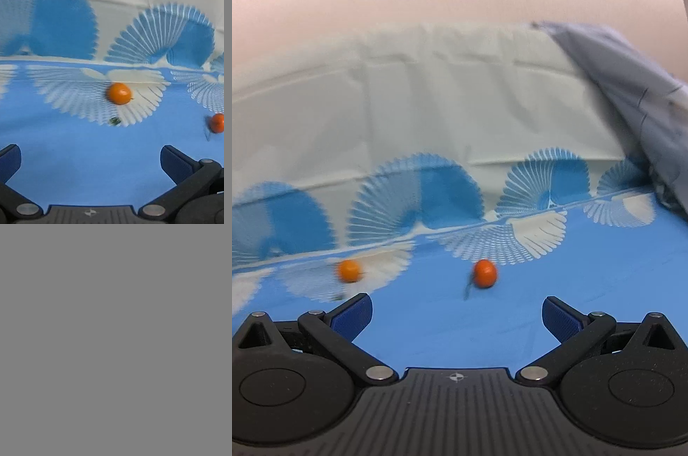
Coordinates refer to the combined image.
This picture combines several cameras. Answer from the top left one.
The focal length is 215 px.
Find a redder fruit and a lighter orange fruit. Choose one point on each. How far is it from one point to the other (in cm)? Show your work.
Redder fruit: pixel (218, 123), depth ≈ 37.1 cm
Lighter orange fruit: pixel (120, 93), depth ≈ 36.7 cm
Difference in the image plane ≈ 21.2 cm
Depth difference = 37.1 − 36.7 = 0.4 cm
Straight-line distance = √(difference in the image plane² + depth difference²) = √(21.2² + 0.4²) = 21.2 cm
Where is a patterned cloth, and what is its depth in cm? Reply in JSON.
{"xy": [69, 150], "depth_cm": 30.5}
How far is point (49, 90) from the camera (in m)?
0.361
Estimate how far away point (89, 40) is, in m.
0.389
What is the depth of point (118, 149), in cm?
32.3
